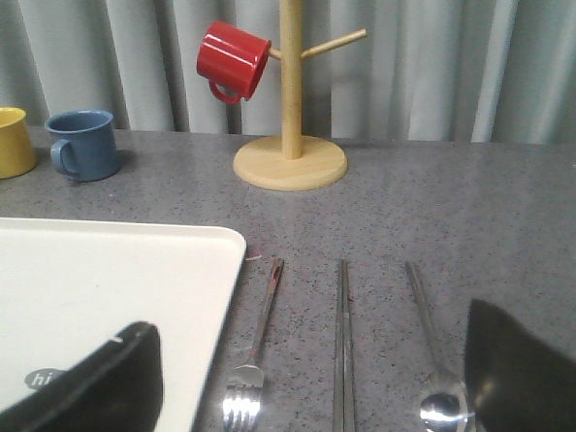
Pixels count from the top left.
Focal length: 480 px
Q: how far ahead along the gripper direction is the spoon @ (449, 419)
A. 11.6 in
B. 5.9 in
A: B
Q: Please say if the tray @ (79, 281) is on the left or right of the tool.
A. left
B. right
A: A
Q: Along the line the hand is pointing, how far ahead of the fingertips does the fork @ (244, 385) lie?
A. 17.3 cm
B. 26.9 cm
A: A
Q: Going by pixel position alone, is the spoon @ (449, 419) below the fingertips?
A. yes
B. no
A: A
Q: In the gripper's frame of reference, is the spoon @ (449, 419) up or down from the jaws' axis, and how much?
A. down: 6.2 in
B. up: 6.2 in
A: A
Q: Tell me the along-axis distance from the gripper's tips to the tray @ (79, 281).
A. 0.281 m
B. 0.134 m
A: A
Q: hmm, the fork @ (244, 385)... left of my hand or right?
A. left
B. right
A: A
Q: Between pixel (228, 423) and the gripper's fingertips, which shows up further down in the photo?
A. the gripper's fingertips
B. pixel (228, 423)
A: B
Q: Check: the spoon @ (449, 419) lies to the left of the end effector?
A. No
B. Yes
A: A
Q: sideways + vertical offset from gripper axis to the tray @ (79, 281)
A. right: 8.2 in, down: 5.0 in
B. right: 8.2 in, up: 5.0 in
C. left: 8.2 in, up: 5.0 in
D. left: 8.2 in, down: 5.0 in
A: D
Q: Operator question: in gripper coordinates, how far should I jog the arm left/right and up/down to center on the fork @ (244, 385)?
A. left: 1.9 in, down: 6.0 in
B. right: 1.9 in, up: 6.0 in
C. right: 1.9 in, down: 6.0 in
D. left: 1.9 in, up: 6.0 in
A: A
